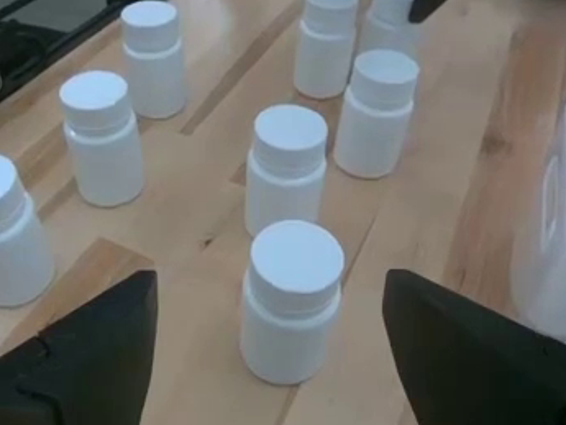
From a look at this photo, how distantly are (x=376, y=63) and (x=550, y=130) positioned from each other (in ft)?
0.534

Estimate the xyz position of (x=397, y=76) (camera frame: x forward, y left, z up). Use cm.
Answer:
(29.8, -6.1, 7.4)

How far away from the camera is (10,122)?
0.350 m

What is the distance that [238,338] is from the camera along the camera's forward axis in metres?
0.257

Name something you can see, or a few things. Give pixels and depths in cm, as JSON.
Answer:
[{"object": "basket", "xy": [565, 235], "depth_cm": 23.4}, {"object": "bottle", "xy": [289, 299], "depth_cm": 19.8}]

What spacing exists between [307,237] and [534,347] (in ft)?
0.454

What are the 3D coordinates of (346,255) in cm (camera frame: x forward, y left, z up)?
(29.9, -3.4, -2.3)

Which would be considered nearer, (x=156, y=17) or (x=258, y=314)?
(x=258, y=314)

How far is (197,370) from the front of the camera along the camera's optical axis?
0.800 ft

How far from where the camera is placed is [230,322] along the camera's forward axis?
0.861ft

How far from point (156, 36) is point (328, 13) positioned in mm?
113

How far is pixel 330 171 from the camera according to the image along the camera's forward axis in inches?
13.59

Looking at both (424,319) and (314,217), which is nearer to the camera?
(424,319)

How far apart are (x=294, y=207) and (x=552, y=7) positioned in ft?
1.329

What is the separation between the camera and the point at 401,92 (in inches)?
11.80

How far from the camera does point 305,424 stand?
23.3 centimetres

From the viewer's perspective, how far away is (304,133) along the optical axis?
0.844ft

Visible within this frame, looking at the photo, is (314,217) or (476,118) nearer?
(314,217)
